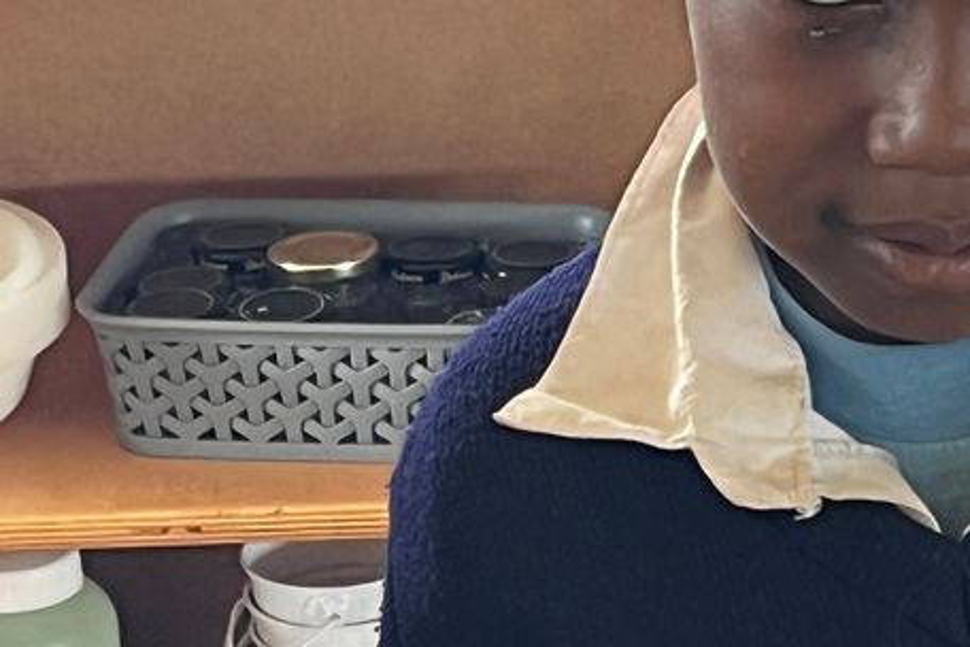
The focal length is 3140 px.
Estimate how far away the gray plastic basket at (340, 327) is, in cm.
167.4
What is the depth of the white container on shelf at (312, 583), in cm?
183.4
